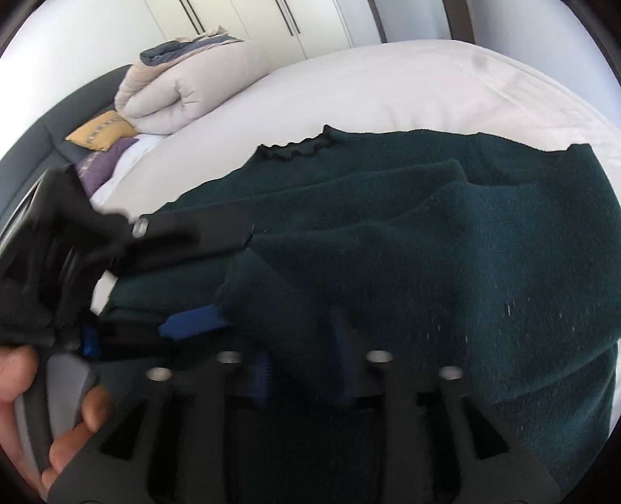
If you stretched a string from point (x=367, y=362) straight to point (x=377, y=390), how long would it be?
1.4 centimeters
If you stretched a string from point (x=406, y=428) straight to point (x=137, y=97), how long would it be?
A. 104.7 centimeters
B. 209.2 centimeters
A
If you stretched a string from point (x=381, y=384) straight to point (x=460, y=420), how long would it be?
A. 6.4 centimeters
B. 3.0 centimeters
B
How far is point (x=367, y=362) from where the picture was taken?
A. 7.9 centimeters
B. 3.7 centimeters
A
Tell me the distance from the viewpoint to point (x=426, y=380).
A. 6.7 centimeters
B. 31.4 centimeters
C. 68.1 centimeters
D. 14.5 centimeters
A
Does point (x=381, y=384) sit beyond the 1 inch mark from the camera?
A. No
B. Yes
B
